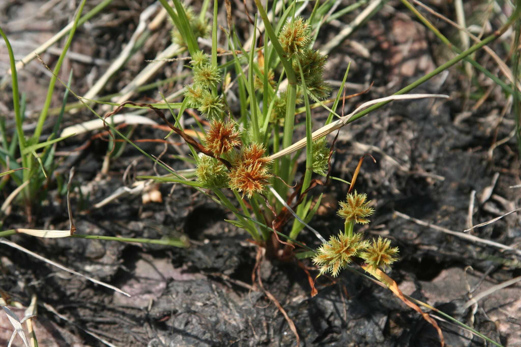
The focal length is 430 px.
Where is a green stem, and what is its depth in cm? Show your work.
Pixel: (237, 214)
Edges: (214, 188), (262, 242)
Apparent size = √((262 - 214)² + (242 - 188)²) = 72 px
Actual size ≈ 1.7 cm
Depth = focal length × actual size / apparent size = 430 × 1.7 / 72 = 10.2 cm
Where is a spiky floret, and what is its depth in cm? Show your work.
Pixel: (339, 252)
Edges: (318, 265), (362, 236)
Apparent size = √((362 - 318)² + (265 - 236)²) = 53 px
Actual size ≈ 1.1 cm
Depth = focal length × actual size / apparent size = 430 × 1.1 / 53 = 8.9 cm
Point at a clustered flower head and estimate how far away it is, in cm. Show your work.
Pixel: (354, 242)
Edges: (336, 275), (370, 201)
Apparent size = √((370 - 336)² + (275 - 201)²) = 81 px
Actual size ≈ 1.7 cm
Depth = focal length × actual size / apparent size = 430 × 1.7 / 81 = 9.0 cm
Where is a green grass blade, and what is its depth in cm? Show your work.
Pixel: (338, 95)
Edges: (327, 125), (350, 62)
Apparent size = √((350 - 327)² + (125 - 62)²) = 67 px
Actual size ≈ 1.5 cm
Depth = focal length × actual size / apparent size = 430 × 1.5 / 67 = 9.6 cm
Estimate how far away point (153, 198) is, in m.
0.14
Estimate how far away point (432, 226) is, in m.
0.13
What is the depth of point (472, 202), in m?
0.13
